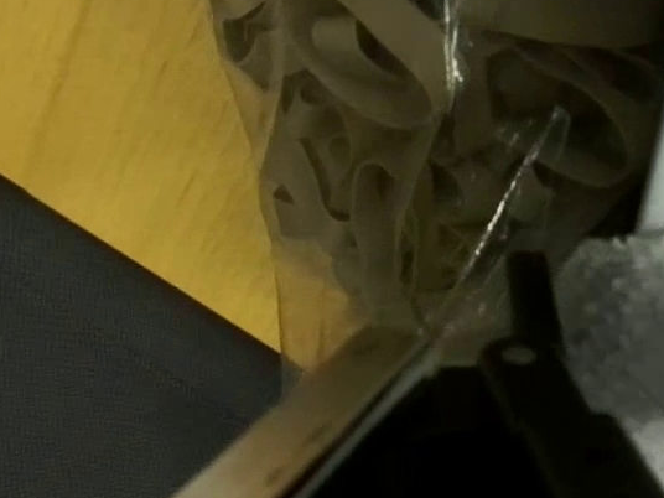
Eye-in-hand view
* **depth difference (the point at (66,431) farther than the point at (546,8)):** 24.2 centimetres
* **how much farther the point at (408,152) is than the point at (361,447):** 11.9 centimetres
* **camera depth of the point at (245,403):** 44.4 centimetres
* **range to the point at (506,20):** 21.0 centimetres
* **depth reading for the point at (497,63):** 21.8 centimetres
